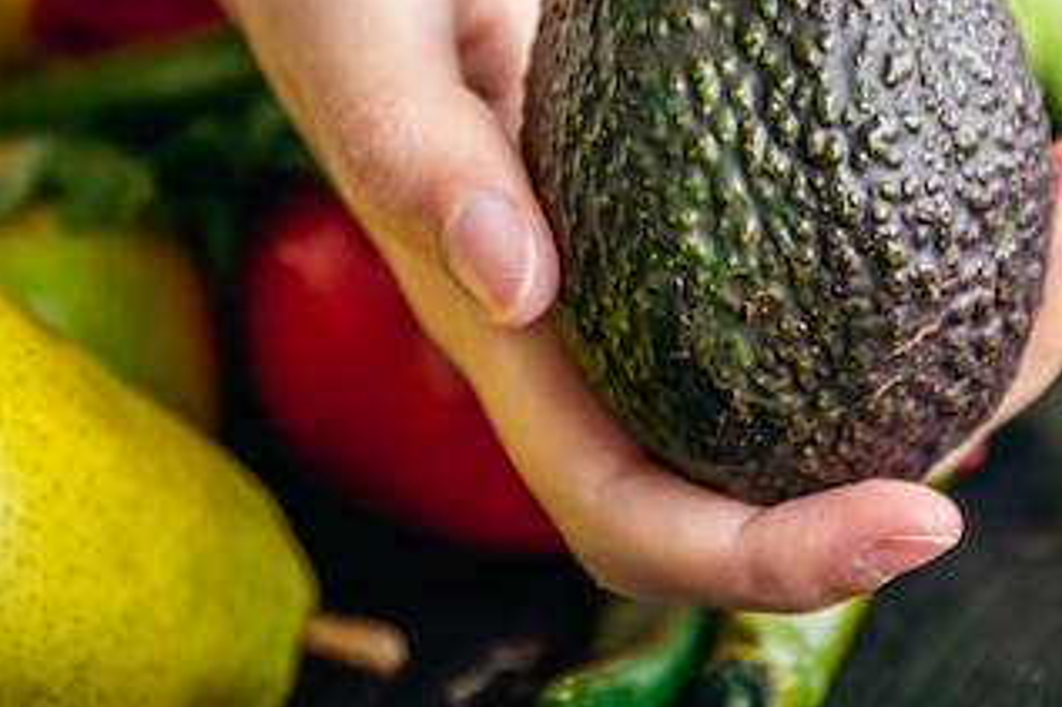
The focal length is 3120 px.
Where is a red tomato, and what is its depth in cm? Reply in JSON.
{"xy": [373, 383], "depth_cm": 52.2}
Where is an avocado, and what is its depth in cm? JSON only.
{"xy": [785, 142], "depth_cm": 42.2}
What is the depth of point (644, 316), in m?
0.427
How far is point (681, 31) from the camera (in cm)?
42.3
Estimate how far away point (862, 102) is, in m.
0.424
